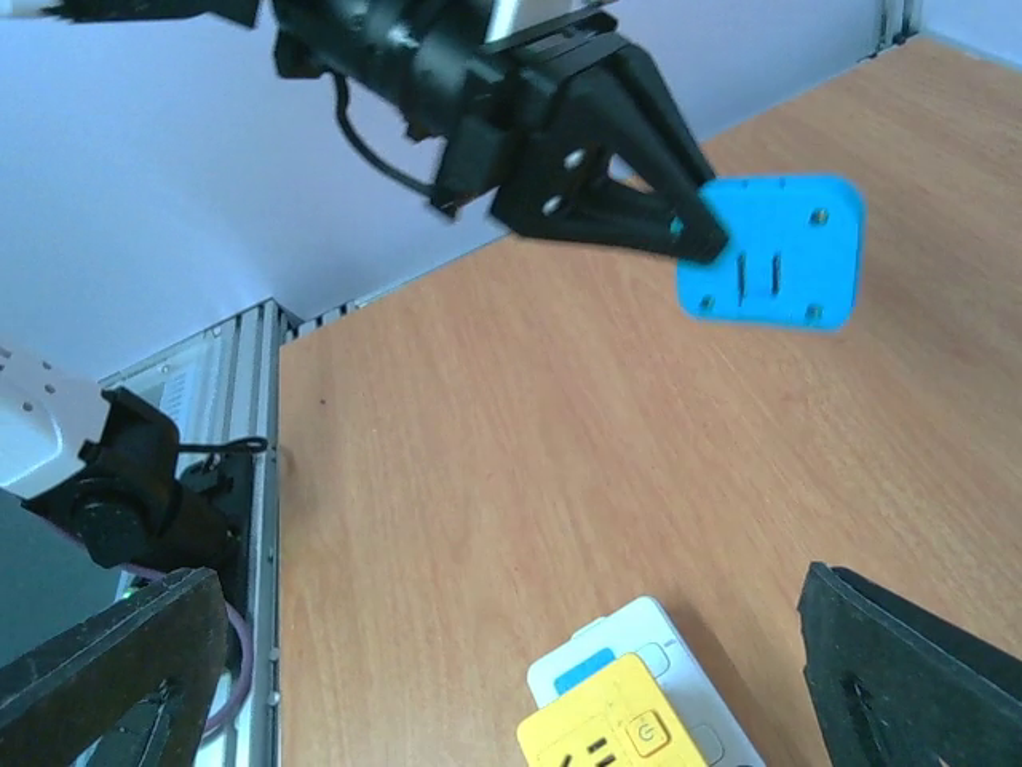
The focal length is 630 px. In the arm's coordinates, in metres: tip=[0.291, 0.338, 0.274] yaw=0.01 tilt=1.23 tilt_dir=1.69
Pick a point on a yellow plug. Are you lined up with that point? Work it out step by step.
Yellow plug: pixel (615, 719)
Going straight down, the gripper lands: below the picture
Offset right in the picture ≈ -0.016 m
Offset up in the picture ≈ 0.028 m
Picture right, in the arm's axes = (cos(yaw), sin(yaw)) = (cos(0.01), sin(0.01)) = (1.000, 0.010)
Picture up, in the arm's axes = (-sin(yaw), cos(yaw)) = (-0.010, 1.000)
Move = offset right · picture right + offset up · picture up = -0.016 · (1.000, 0.010) + 0.028 · (-0.010, 1.000) = (-0.016, 0.028) m
Target = tip + move = (0.291, 0.338) + (-0.016, 0.028) = (0.275, 0.366) m
Distance to move = √((-0.016)² + 0.028²) = 0.032 m
Lined up (within 0.02 m)? 0.032 ≥ 0.02, so no
